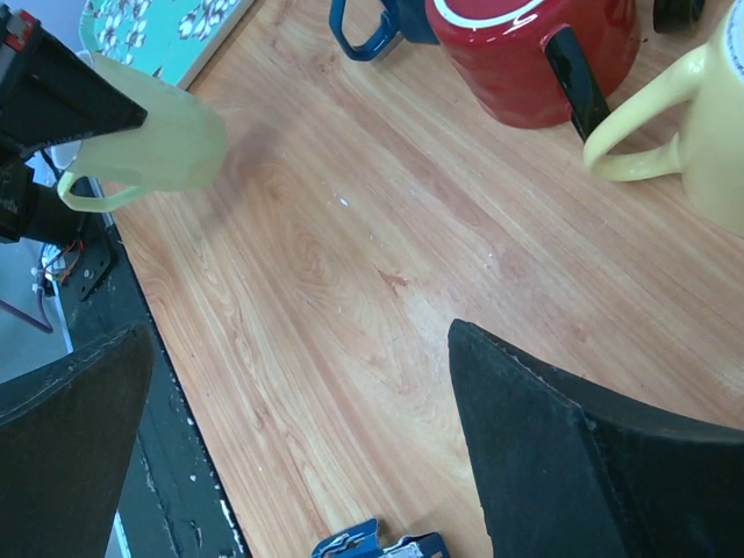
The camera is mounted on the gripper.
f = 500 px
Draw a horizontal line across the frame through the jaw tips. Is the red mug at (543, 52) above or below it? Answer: Above.
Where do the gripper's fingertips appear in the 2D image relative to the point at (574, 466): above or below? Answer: Above.
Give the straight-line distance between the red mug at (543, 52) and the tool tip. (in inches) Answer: ~7.1 in.
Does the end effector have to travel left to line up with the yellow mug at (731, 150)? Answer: No.
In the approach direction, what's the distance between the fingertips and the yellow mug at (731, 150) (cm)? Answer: ~5.9 cm.
